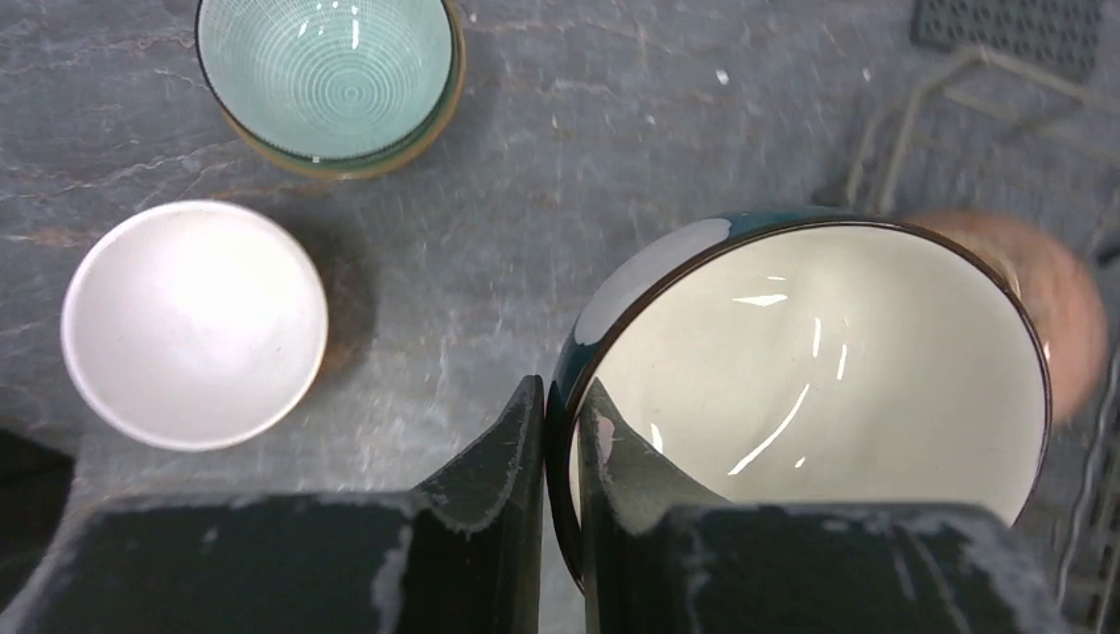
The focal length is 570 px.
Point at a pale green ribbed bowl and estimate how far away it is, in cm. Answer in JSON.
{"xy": [324, 69], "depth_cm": 29.6}
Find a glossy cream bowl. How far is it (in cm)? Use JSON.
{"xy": [196, 300], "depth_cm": 27.8}
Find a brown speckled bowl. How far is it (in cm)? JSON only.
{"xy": [1048, 278], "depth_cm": 24.8}
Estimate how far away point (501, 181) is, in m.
0.340
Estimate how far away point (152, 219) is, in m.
0.265
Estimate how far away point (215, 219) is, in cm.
27.0
